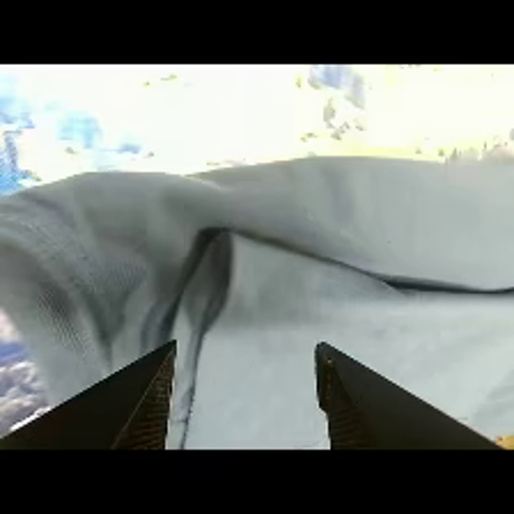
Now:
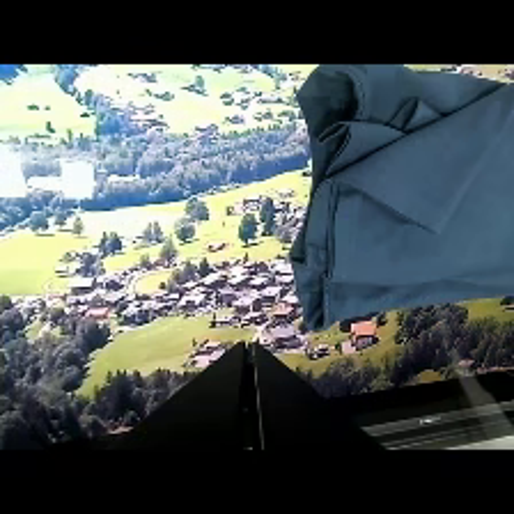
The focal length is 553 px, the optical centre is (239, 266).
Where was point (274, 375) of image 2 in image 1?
on the gripper
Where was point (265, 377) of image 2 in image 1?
on the gripper
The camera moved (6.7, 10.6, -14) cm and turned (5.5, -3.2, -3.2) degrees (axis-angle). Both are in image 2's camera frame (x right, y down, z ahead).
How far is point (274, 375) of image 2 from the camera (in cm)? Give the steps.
Same point in image 1: it moves with the camera, so can't triangulate
Estimated depth ≈ 13.5 cm
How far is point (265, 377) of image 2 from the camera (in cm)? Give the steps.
Same point in image 1: it moves with the camera, so can't triangulate
Estimated depth ≈ 13.5 cm
